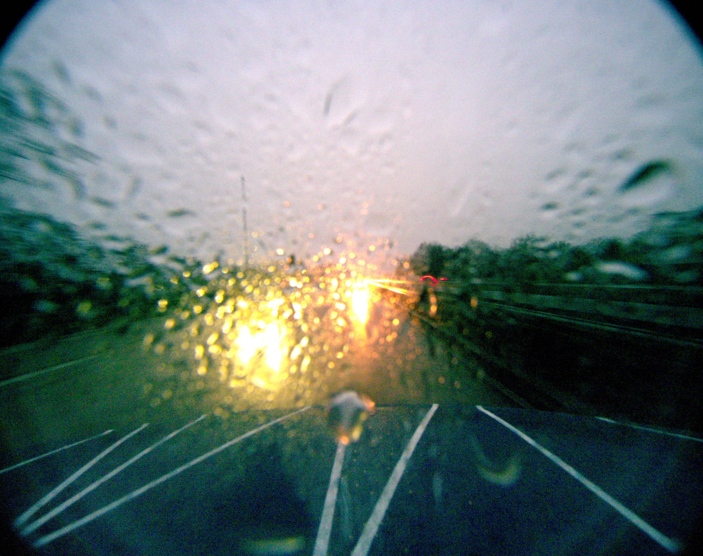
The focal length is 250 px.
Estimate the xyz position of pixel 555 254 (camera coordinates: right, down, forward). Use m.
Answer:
(51.38, -6.58, 62.73)

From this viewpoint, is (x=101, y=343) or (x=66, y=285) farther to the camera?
(x=66, y=285)

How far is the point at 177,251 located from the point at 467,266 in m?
73.1

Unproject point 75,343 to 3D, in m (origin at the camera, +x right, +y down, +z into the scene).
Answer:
(-8.46, 1.91, 7.53)

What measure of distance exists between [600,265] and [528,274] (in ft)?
52.4

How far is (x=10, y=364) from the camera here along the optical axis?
18.5 ft

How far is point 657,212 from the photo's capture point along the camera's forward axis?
1514 centimetres

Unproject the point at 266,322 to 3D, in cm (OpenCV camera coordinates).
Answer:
(-363, 176, 1033)

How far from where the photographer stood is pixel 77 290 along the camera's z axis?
28.6 meters

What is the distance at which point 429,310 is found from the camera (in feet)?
36.2

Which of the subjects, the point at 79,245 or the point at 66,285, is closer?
the point at 66,285

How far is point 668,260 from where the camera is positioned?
594 inches

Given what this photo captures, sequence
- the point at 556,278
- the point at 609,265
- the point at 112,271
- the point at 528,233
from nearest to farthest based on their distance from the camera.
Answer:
the point at 609,265 → the point at 112,271 → the point at 556,278 → the point at 528,233

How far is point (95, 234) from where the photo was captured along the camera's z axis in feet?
99.3

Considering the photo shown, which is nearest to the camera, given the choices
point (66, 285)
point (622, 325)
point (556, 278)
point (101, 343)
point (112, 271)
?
point (622, 325)

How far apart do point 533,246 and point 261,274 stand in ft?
239

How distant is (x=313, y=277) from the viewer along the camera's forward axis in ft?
224

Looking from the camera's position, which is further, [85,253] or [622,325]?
[85,253]

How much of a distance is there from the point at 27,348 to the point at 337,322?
903cm

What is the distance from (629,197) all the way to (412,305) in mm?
16089

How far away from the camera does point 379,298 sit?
19463mm

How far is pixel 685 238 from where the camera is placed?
49.4 feet

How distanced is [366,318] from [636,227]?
1916 centimetres
